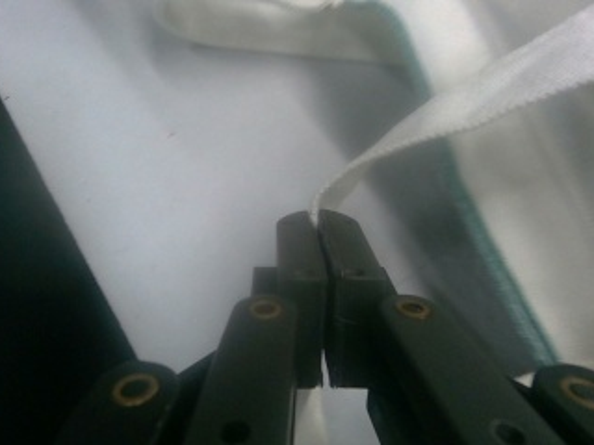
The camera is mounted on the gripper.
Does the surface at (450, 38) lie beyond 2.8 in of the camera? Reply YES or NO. YES
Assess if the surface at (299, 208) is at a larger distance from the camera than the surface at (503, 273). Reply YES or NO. YES
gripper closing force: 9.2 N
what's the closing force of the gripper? the gripper's closing force is 9.2 N.
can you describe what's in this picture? a dark gripper with its jaws closed is pinching the edge of some pale fabric that has a green stripe, over a light surface.
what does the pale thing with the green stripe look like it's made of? woven fabric
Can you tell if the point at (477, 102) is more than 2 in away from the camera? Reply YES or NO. YES
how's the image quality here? it's pretty soft and hazy, with low contrast and some blur.
